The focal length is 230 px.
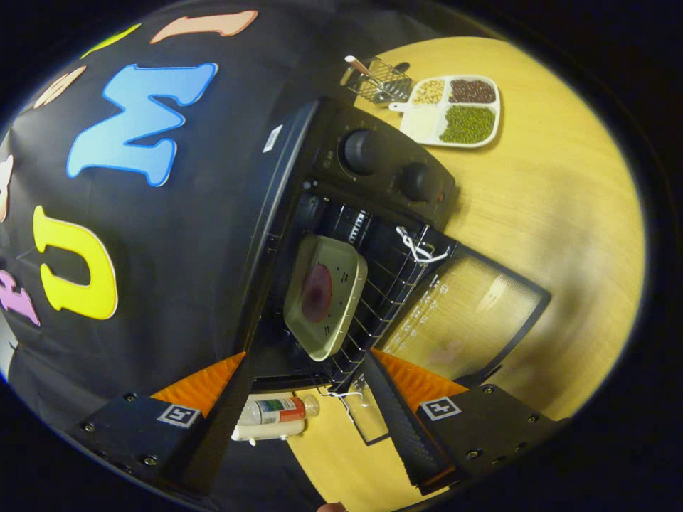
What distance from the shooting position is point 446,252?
0.203 m

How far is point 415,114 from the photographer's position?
0.915 feet

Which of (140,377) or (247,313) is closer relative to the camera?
(247,313)

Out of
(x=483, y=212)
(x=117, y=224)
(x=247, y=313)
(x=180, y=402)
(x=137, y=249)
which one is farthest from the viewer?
(x=137, y=249)

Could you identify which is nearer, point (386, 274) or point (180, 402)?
point (180, 402)

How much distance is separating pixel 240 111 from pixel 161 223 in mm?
335

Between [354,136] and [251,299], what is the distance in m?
0.155

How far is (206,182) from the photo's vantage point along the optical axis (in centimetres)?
40.4

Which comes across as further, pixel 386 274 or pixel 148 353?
pixel 148 353

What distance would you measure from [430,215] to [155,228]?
0.514 metres

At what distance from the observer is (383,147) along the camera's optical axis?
15.3 cm

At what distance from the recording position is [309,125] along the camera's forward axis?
0.127 m

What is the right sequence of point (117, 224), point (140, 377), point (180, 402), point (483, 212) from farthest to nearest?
point (140, 377) > point (117, 224) > point (483, 212) > point (180, 402)

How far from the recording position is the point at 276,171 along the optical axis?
0.468 ft

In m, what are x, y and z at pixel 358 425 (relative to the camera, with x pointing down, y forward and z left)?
(0.300, 0.265, -0.044)

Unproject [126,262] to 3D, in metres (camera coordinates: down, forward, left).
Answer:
(0.013, 0.353, 0.491)

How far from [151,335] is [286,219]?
65.5 cm

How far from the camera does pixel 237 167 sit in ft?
1.405

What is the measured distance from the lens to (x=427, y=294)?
244 millimetres

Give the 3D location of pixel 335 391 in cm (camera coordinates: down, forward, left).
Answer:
(21.8, 27.2, 0.0)

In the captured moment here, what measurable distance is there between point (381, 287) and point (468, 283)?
97mm

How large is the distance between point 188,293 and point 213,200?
277 mm

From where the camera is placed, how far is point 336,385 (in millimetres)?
263
